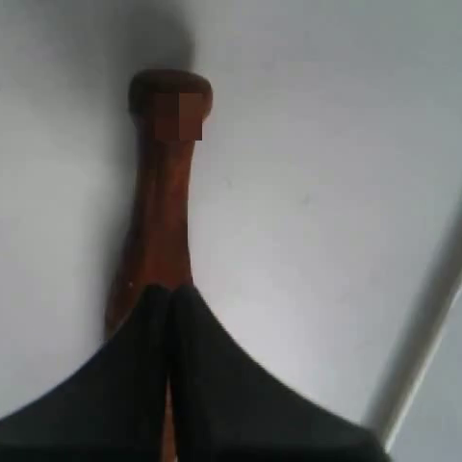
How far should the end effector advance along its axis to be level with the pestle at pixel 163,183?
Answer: Approx. 3.0 centimetres.
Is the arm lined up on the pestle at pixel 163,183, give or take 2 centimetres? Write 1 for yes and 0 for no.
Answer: 0
